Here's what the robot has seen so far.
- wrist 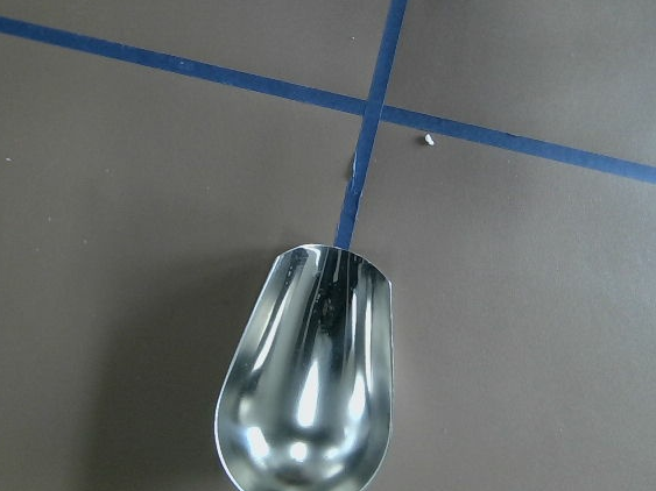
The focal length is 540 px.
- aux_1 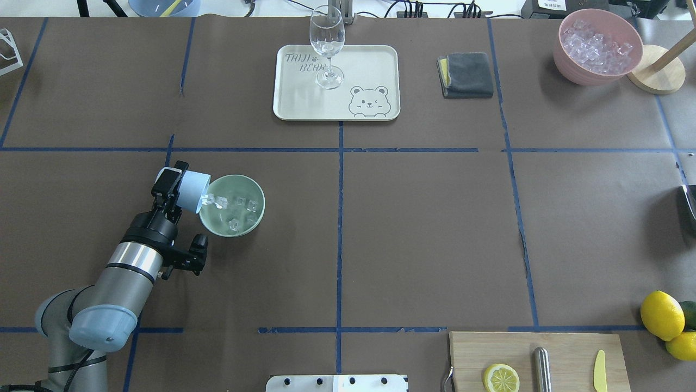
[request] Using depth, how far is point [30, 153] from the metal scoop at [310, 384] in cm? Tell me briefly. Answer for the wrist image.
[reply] Looks like 22.5 centimetres.
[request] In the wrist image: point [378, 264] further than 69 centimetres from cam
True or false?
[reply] false
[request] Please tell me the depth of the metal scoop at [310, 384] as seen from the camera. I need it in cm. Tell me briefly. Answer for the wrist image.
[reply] I'd estimate 31.8 centimetres.
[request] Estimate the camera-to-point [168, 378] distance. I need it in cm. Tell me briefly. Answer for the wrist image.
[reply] Its depth is about 33.8 centimetres.
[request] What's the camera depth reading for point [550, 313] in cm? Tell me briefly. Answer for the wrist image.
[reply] Somewhere near 34.4 centimetres.
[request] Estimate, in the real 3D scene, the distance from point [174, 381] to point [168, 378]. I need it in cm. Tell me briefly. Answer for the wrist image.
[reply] I'd say 0.4 centimetres.
